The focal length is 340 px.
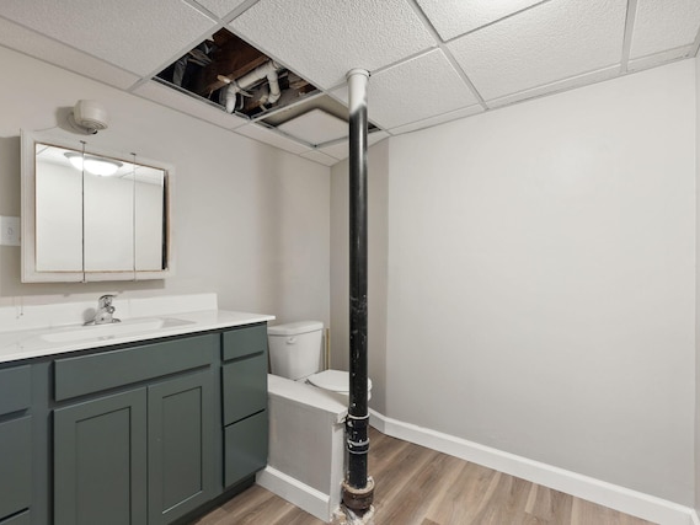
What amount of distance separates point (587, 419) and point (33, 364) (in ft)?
8.23

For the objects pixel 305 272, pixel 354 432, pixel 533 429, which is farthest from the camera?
pixel 305 272

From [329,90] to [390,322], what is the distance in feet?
5.30

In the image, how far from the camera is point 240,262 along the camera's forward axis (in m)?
2.42

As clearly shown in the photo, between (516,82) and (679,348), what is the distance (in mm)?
1533

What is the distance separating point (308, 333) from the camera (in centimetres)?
246

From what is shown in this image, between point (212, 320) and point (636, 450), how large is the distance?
88.5 inches

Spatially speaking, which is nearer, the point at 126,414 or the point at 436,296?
the point at 126,414

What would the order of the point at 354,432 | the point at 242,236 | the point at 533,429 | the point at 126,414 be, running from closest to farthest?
the point at 126,414 < the point at 354,432 < the point at 533,429 < the point at 242,236

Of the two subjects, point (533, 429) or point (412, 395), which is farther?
point (412, 395)

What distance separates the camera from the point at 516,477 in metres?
2.04

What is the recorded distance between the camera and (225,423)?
1701 mm

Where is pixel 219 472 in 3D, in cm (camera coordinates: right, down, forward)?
(-65, 104, 169)

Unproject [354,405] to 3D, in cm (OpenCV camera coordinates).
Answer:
(2, 72, 172)

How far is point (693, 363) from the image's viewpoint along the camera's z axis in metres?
1.65

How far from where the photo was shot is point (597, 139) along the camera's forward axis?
6.13 feet

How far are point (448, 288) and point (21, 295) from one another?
2.30 m

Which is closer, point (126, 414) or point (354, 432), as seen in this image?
point (126, 414)

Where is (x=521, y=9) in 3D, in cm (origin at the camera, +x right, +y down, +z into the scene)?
(65, -97, 134)

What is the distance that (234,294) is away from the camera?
7.77 feet

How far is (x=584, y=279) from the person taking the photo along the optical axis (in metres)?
1.90

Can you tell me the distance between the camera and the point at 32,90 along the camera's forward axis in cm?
154

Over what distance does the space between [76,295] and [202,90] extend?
129 centimetres
